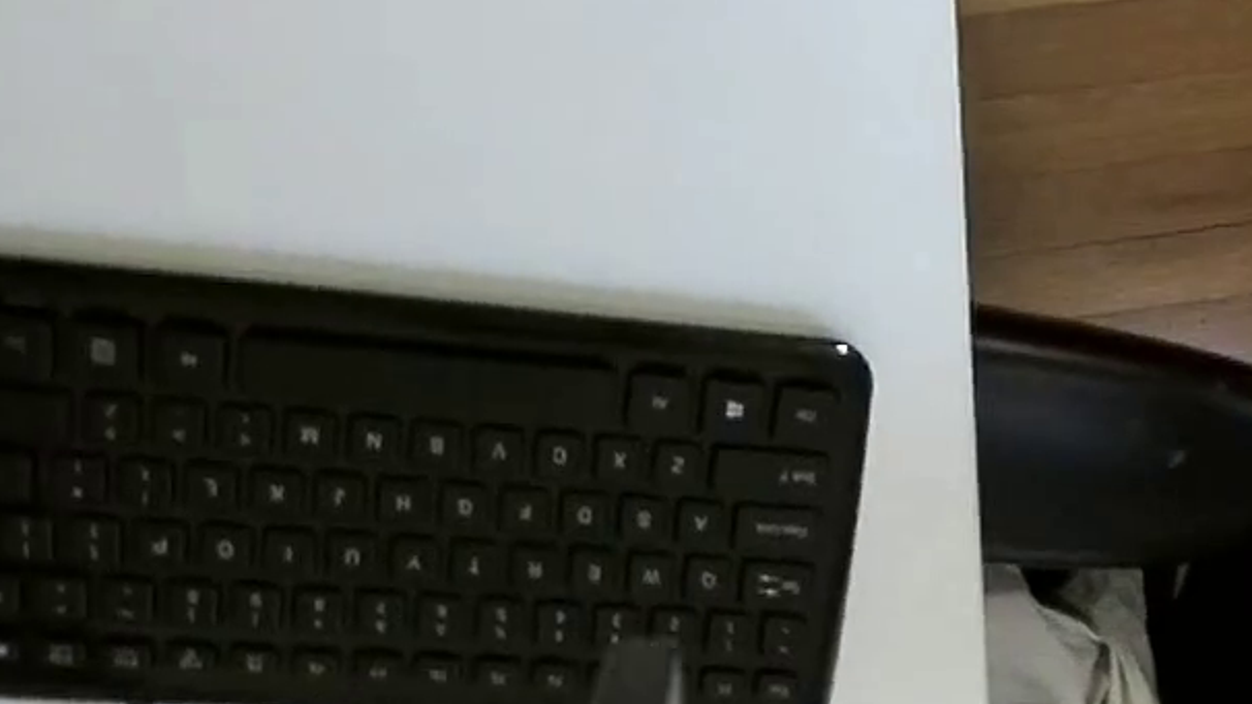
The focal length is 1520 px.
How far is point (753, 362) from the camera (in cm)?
48.6
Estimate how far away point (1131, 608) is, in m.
0.793
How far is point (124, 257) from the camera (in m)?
0.454
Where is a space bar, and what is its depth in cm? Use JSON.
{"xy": [308, 370], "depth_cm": 45.8}
